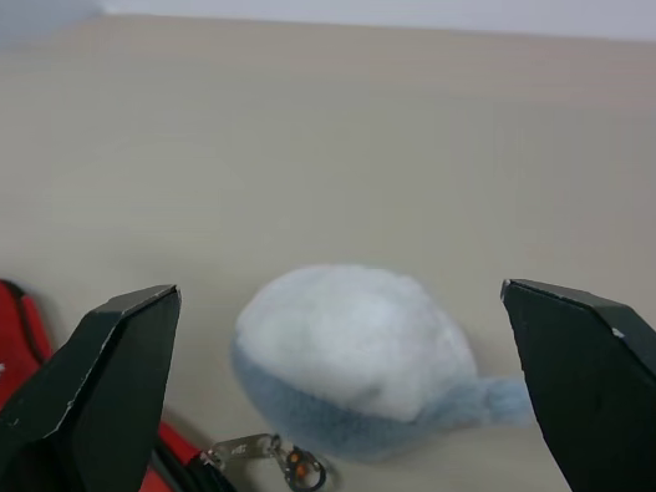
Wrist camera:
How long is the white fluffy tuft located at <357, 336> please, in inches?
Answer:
Estimated 2.9 inches.
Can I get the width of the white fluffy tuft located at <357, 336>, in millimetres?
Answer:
Somewhere near 46 millimetres.
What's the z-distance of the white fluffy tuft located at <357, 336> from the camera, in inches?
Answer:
5.6 inches, roughly.
